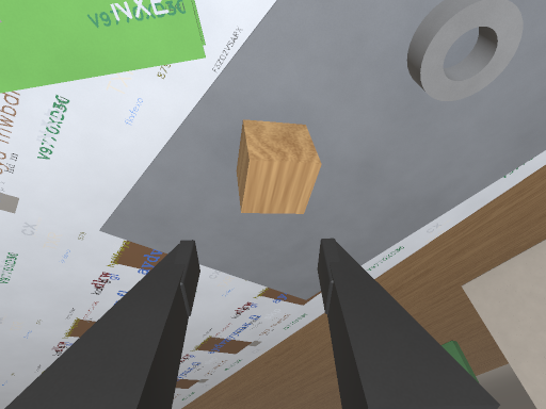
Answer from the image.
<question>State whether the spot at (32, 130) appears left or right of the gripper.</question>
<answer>left</answer>
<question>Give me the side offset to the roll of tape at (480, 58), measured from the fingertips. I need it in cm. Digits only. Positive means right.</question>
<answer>14.1</answer>
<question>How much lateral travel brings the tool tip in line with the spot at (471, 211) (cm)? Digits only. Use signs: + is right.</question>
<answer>22.2</answer>
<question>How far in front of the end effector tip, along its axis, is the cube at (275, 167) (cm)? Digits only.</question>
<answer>7.6</answer>
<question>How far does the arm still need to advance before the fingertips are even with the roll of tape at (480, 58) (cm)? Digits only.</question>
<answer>11.9</answer>
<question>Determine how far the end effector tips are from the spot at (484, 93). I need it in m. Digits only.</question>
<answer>0.217</answer>
